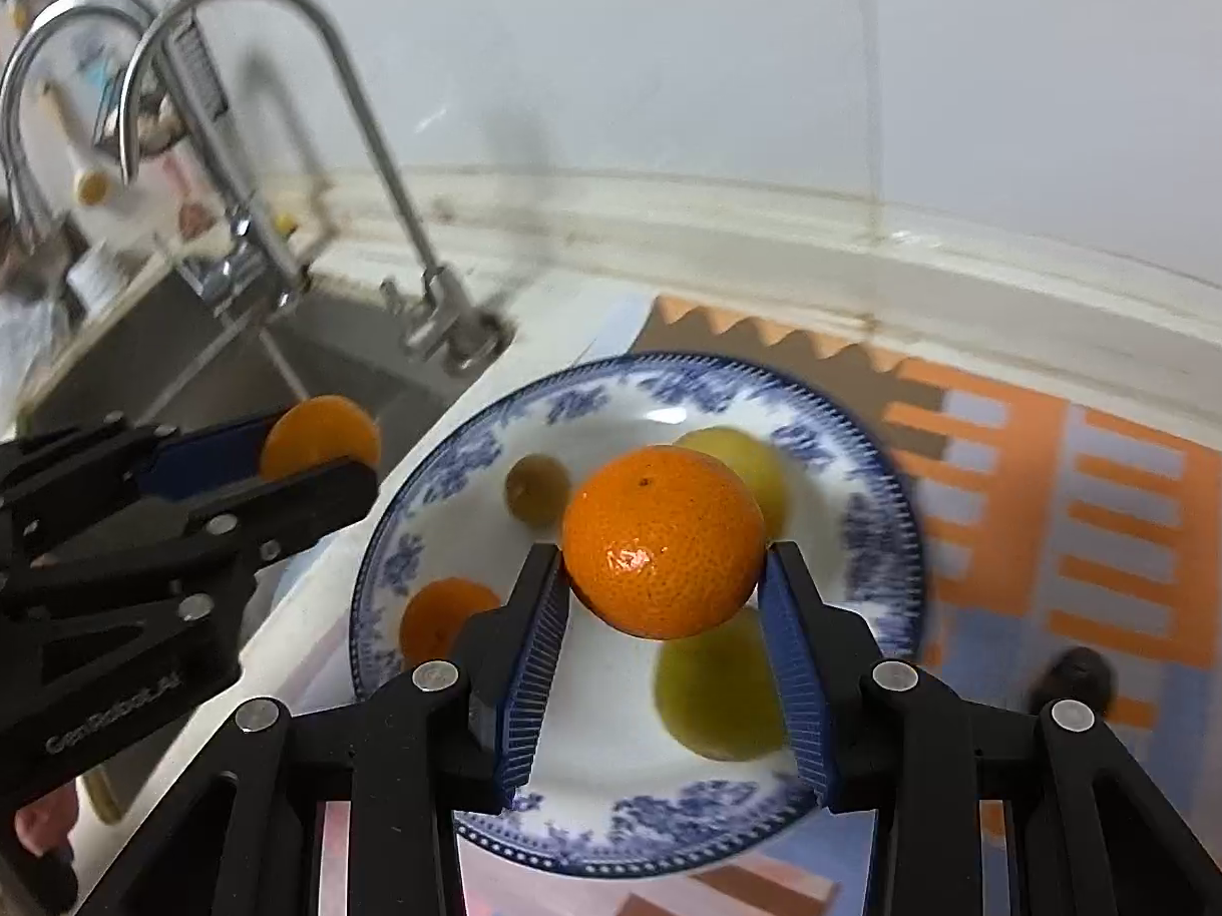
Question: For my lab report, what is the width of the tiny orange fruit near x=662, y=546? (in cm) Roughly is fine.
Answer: Approximately 4 centimeters.

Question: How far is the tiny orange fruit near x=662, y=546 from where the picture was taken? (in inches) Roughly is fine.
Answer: Approximately 4 inches.

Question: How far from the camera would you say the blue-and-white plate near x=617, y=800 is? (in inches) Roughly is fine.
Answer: Approximately 6 inches.

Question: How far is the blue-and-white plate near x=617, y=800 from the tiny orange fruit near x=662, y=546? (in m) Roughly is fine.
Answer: Approximately 0.11 meters.

